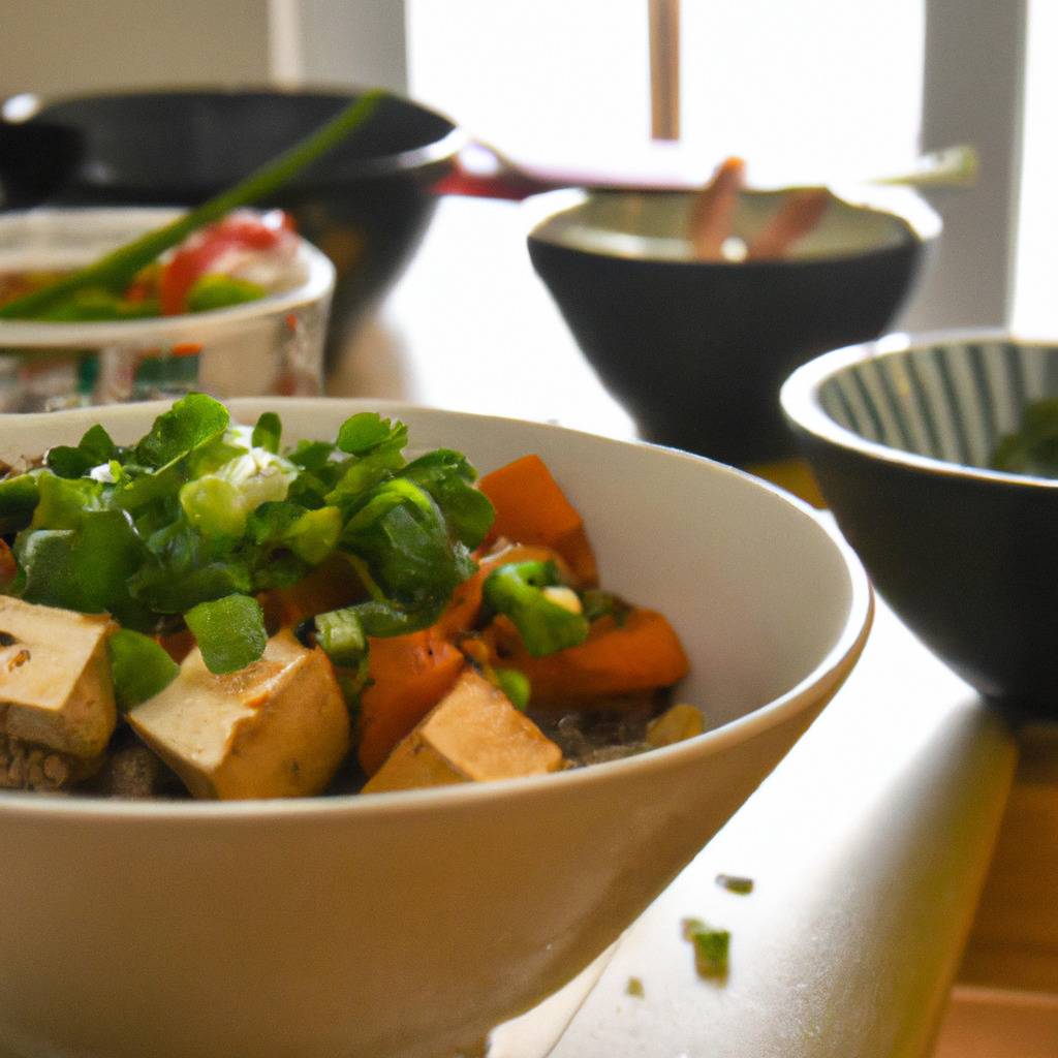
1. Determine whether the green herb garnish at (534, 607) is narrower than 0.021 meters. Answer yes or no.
Yes
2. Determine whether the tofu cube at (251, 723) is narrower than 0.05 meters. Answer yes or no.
Yes
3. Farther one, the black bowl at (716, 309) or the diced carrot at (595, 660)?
As for the black bowl at (716, 309) and the diced carrot at (595, 660), the farther away is the black bowl.
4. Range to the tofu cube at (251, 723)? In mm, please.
From where the picture was taken, the tofu cube at (251, 723) is about 317 millimeters away.
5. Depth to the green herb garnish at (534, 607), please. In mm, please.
Looking through the camera, the green herb garnish at (534, 607) is about 368 millimeters away.
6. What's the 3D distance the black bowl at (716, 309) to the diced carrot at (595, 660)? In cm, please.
The estimated distance from the diced carrot at (595, 660) to the black bowl at (716, 309) is 22.9 centimeters.
